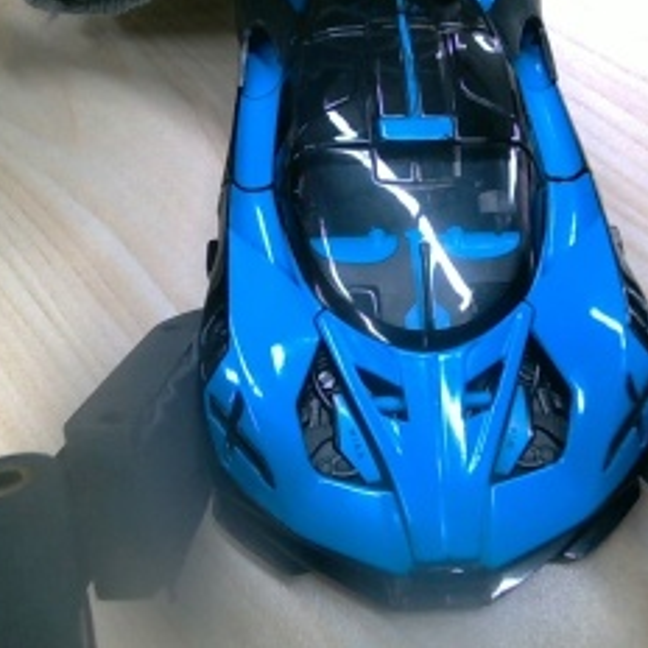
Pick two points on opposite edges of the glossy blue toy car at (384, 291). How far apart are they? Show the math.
Actual span ≈ 5.7 cm
Opposite edges: (210, 291), (638, 291)
Span in the image = 638 - 210 = 428 px
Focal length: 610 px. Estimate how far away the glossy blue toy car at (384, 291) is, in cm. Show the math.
Depth = focal length × actual span / span in the image = 610 × 5.7 / 428 = 8.1 cm
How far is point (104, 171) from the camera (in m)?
0.137
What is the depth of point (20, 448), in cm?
10.5
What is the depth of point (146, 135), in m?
0.142
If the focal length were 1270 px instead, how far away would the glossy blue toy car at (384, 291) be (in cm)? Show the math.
Depth = focal length × actual span / span in the image = 1270 × 5.7 / 428 = 16.9 cm
